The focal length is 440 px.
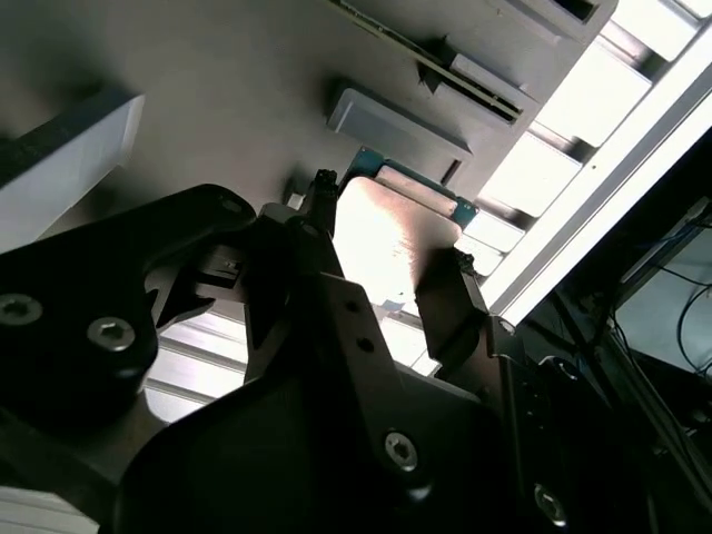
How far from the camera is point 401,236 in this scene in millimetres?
144

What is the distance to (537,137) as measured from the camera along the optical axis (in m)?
0.191

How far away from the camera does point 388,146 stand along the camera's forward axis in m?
0.172

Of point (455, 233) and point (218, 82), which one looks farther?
point (218, 82)

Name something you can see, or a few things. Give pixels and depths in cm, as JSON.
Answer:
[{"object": "cpu", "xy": [391, 239], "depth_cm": 14.4}]

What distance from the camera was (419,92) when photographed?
171 mm

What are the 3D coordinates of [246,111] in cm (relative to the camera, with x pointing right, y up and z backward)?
(-4.3, 6.1, -17.5)

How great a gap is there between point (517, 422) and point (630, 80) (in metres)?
0.164

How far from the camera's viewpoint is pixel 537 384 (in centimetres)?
9.7

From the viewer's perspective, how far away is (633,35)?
167 millimetres

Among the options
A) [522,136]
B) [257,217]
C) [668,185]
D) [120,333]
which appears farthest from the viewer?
[668,185]

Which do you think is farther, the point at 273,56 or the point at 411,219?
the point at 273,56

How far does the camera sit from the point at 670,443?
962 millimetres

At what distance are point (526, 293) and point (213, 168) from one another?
0.173 m

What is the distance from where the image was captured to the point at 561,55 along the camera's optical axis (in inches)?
6.45

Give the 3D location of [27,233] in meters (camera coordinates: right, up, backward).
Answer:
(-0.092, 0.009, -0.123)

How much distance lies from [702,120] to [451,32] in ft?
0.392

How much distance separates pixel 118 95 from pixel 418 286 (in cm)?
13.3
